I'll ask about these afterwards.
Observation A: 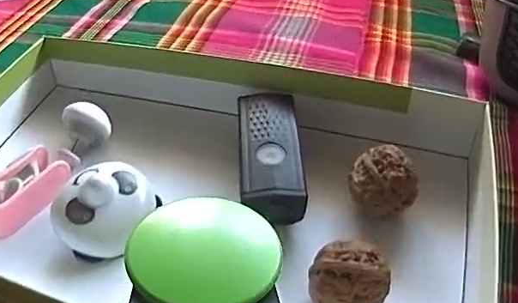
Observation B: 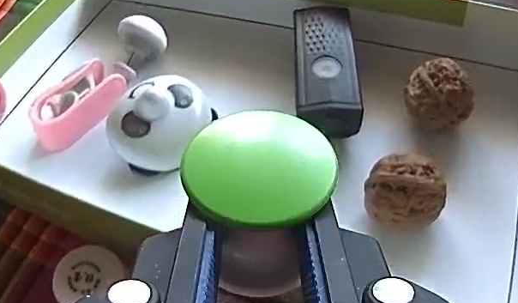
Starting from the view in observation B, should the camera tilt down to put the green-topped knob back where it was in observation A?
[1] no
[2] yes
[1] no
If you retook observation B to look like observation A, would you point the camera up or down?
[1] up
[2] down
[1] up
